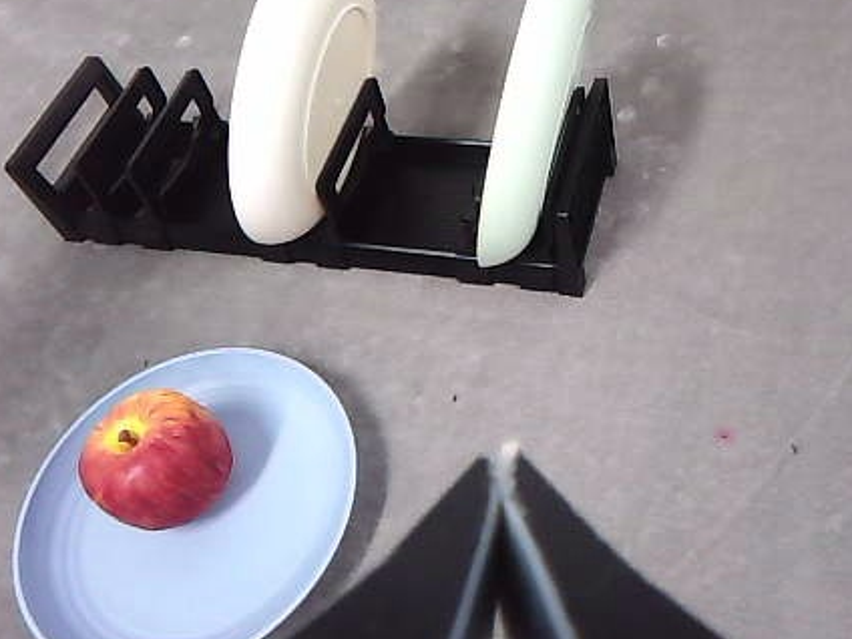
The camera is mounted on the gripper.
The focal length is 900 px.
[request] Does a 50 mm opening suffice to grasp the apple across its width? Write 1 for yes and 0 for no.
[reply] 0
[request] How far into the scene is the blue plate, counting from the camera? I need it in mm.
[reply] approx. 499 mm
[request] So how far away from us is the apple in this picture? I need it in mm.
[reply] approx. 475 mm
